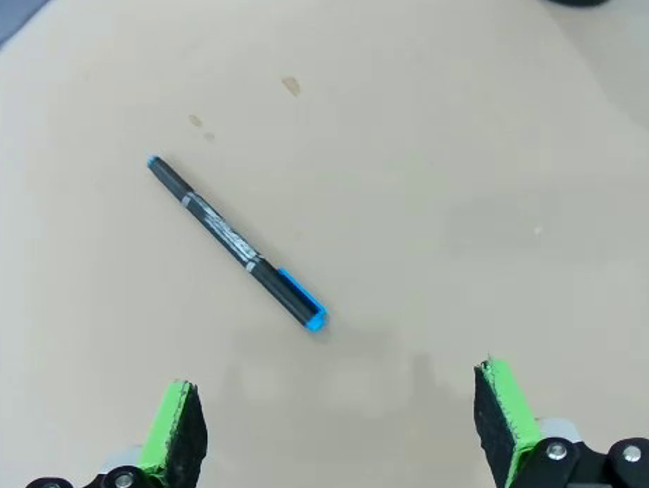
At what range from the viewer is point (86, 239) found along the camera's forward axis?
284 millimetres

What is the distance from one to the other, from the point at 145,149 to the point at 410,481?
237 millimetres

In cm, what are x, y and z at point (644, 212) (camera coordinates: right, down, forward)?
(17.1, -1.7, 23.5)

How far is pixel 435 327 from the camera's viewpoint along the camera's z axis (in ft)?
0.81

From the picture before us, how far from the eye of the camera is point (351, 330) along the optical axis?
25.3cm

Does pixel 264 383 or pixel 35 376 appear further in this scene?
pixel 35 376

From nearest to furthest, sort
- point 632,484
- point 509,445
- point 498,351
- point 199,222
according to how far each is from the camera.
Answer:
point 632,484
point 509,445
point 498,351
point 199,222

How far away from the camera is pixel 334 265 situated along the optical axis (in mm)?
259

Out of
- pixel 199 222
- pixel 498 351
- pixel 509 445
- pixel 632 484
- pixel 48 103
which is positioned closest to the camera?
pixel 632 484

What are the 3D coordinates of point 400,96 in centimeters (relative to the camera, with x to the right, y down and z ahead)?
(4.1, -7.9, 26.4)

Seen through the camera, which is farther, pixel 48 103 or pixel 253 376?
pixel 48 103

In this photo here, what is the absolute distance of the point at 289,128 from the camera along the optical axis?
0.890ft

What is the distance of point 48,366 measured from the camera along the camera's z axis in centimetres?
27.8

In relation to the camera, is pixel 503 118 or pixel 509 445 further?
pixel 503 118

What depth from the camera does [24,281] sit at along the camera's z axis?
0.29 m

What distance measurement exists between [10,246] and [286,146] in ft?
0.65

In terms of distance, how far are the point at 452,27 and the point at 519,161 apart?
8.6 cm

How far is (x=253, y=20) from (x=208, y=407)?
0.22 m

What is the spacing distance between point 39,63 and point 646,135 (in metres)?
0.39

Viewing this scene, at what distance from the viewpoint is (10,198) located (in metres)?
0.30

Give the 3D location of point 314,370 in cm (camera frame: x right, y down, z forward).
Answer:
(-0.5, 6.5, 25.4)

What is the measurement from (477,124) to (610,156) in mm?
76

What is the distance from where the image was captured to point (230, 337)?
10.34 inches
